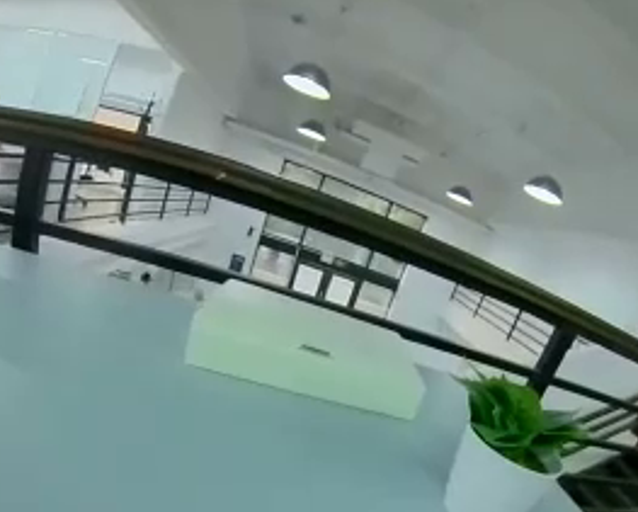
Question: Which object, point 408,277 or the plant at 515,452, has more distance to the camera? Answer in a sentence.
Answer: Depth comparison of point 408,277 and the plant at 515,452: the farther is point 408,277.

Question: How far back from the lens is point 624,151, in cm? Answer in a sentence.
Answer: The distance from the camera to point 624,151 is 390.7 cm.

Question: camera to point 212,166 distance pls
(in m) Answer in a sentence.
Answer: Point 212,166 appears at a camera distance of 0.778 m.

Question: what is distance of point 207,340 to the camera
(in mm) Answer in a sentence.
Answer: Along the camera's viewing axis, point 207,340 is 449 mm out.

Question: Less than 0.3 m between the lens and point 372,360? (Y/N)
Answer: N

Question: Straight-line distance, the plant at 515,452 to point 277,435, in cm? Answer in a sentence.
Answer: distance from the plant at 515,452 to point 277,435 is roughly 24.4 cm

